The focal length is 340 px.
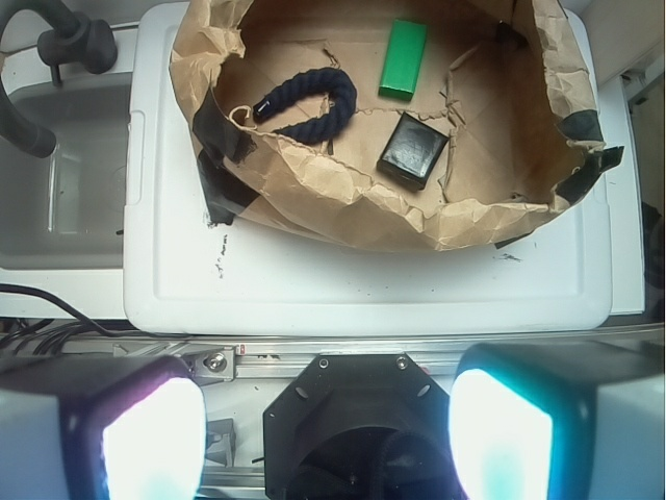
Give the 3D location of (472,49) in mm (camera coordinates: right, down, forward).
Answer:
(136, -178, 284)

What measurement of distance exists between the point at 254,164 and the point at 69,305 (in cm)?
23.0

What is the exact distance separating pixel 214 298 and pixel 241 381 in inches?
2.81

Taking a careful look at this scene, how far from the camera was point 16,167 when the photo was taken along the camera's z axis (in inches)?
11.83

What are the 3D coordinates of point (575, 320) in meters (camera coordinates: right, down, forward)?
(0.217, 0.054, 0.272)

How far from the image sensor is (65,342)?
28.5 centimetres

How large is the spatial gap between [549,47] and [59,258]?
0.40 metres

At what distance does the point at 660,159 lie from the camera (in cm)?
27.9

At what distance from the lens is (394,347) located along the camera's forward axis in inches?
10.88

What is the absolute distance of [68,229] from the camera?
0.972 ft

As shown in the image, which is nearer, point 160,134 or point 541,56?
point 541,56

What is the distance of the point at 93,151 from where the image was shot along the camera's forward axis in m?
0.30

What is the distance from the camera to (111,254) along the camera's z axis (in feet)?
0.96

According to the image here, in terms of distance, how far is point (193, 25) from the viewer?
0.19 meters

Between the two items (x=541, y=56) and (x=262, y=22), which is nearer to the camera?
(x=541, y=56)

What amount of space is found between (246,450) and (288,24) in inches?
14.18

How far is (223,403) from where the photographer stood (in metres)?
0.28

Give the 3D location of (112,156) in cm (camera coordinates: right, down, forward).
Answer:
(-18.2, -8.8, 29.8)

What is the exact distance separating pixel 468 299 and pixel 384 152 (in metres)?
0.14

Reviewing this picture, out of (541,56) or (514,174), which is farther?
(514,174)

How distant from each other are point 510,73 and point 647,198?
168mm
